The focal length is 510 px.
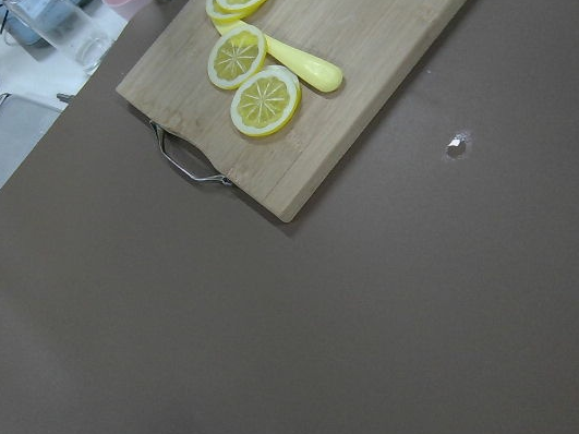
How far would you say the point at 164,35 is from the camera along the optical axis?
49.2 cm

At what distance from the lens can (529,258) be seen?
30.3cm

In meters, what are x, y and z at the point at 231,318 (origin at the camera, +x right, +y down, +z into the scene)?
(-0.042, 0.075, 0.374)

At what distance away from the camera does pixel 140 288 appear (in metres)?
0.419

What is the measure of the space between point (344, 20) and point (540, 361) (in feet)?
0.942

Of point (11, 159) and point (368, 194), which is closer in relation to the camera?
point (368, 194)

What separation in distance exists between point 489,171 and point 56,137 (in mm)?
426

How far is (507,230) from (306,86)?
0.185 meters

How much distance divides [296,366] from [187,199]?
0.173 metres

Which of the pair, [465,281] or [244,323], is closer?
[465,281]

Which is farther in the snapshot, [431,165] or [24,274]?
[24,274]

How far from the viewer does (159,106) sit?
0.458 meters

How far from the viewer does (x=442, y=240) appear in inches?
12.95

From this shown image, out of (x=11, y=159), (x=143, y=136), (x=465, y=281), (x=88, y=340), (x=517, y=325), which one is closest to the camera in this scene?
(x=517, y=325)

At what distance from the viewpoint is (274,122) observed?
387 mm

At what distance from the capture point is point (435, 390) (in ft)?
0.981

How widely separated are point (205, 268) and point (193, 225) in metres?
0.041

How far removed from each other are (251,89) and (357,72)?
0.085 m

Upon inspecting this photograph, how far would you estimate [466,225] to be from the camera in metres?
0.326

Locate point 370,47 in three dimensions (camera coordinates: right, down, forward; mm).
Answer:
(61, -129, 386)

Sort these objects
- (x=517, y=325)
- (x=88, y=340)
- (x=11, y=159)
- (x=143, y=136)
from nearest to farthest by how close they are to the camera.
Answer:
(x=517, y=325)
(x=88, y=340)
(x=143, y=136)
(x=11, y=159)

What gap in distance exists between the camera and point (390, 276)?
33.5cm

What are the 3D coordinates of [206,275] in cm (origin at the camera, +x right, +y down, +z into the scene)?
(-6.4, 4.5, 39.7)
